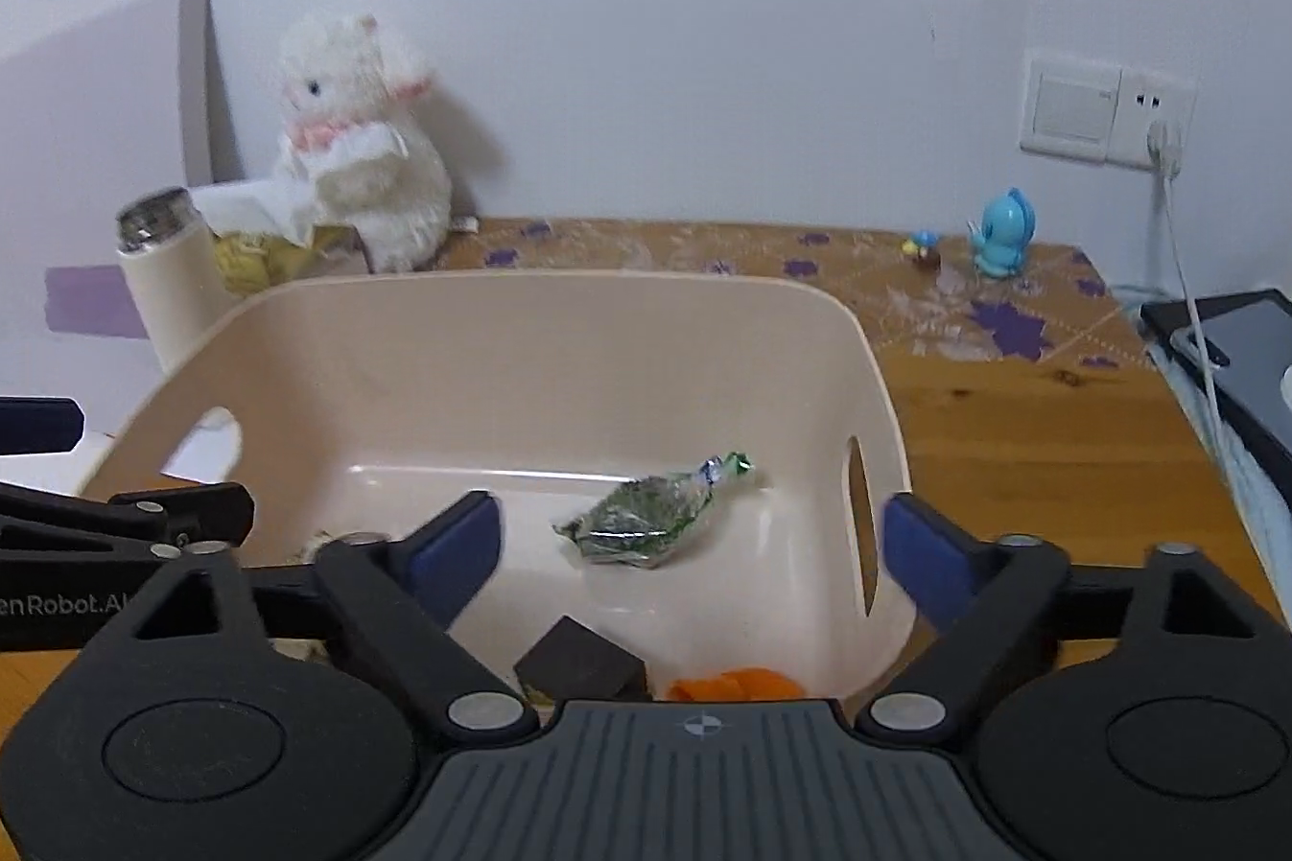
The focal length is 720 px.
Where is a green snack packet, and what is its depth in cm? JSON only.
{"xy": [648, 514], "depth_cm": 32.4}
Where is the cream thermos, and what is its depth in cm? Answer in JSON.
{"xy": [164, 278], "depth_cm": 34.7}
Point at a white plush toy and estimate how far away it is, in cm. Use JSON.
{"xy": [361, 146], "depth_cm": 51.0}
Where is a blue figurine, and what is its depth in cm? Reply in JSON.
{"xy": [998, 235], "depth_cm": 54.5}
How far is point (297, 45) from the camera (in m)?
0.49
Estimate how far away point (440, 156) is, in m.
0.64
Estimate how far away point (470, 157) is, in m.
0.64
